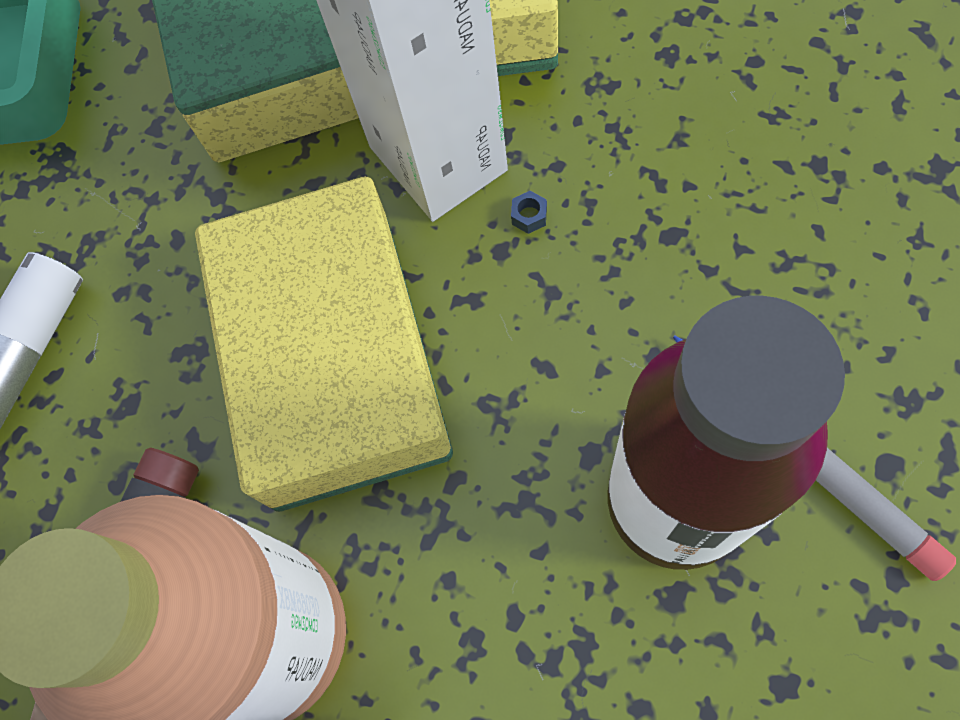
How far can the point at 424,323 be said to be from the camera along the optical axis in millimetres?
308

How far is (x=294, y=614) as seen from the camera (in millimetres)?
221

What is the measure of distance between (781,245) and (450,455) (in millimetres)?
142

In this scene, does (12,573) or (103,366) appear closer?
(12,573)

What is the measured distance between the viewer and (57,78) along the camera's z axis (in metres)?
0.35

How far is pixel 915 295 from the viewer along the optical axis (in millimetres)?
295

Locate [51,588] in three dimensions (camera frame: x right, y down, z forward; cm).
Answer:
(-8.4, 4.5, 16.6)

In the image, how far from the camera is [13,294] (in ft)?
1.00

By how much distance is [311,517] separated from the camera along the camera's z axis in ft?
0.94

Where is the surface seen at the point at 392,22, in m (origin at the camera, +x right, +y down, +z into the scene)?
(-0.024, -0.091, 0.228)

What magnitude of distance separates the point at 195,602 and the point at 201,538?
16mm

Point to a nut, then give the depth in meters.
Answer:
[526,203], 0.318 meters

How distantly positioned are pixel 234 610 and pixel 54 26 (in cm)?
28.4

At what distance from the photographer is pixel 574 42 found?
1.137 feet

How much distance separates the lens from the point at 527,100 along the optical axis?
0.34 m

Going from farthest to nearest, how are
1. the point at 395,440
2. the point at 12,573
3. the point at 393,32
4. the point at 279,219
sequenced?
the point at 279,219, the point at 395,440, the point at 393,32, the point at 12,573

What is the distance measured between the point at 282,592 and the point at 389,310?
99 millimetres
